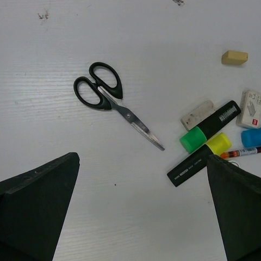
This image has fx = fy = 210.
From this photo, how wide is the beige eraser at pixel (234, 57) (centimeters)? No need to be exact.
Maybe 2 cm.
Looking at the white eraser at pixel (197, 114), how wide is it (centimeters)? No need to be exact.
The white eraser at pixel (197, 114): about 2 cm.
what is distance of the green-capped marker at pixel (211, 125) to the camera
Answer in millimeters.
Close to 310 mm.
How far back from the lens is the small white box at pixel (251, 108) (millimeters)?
319 mm from the camera.
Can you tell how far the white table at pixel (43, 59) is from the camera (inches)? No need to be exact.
11 in.
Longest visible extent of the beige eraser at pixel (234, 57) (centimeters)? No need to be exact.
Around 4 cm, longest side.
